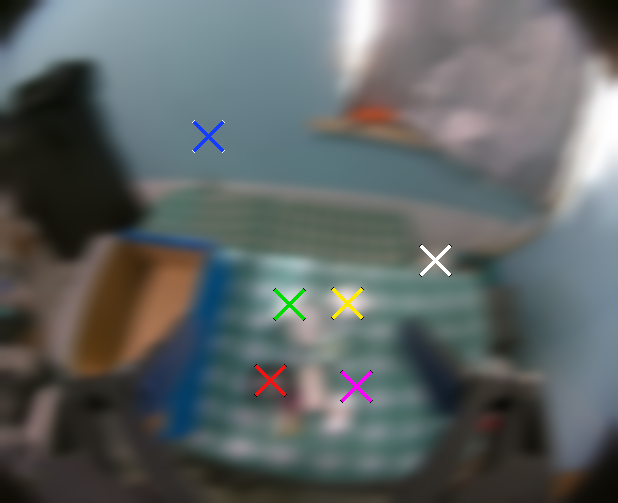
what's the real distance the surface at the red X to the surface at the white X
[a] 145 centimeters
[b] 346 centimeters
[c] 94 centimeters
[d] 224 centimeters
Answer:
[c]
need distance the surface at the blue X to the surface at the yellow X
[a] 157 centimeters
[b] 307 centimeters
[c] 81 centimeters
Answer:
[c]
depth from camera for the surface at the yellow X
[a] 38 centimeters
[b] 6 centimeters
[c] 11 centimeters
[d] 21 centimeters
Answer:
[a]
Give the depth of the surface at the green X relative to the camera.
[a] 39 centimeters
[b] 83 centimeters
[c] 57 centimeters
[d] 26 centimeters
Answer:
[a]
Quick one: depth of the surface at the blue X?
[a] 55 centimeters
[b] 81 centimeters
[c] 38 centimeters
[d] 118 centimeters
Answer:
[b]
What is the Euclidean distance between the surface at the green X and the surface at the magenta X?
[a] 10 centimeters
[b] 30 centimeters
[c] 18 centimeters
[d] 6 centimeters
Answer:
[c]
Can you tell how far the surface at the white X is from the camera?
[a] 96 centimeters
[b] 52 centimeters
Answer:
[a]
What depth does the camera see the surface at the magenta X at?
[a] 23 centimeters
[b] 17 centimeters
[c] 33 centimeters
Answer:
[c]
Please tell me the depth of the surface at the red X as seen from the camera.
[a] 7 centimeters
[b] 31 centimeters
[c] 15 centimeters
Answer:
[b]
